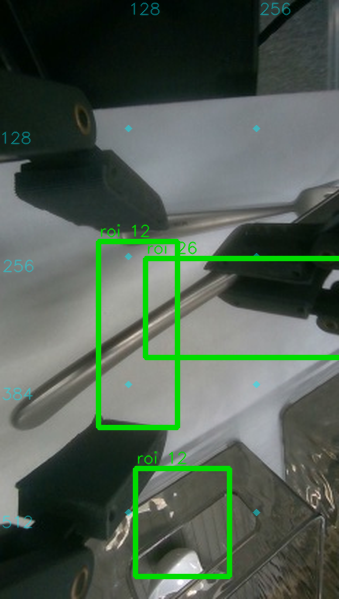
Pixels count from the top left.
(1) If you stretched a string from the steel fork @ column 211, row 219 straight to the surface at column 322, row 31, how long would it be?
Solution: 123.7cm
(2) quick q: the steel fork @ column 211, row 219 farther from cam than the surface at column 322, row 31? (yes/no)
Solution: No.
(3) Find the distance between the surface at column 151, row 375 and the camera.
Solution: Estimated at 19.5cm.
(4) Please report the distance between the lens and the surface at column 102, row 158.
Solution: 6.3cm from the camera.
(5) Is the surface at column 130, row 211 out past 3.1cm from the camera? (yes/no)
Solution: Yes.
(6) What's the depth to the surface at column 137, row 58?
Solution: Estimated at 19.5cm.
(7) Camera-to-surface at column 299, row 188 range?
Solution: 21.4cm or so.
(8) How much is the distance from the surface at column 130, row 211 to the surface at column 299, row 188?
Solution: Looks like 18.0cm.
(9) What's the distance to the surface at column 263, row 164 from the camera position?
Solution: Roughly 19.4cm.
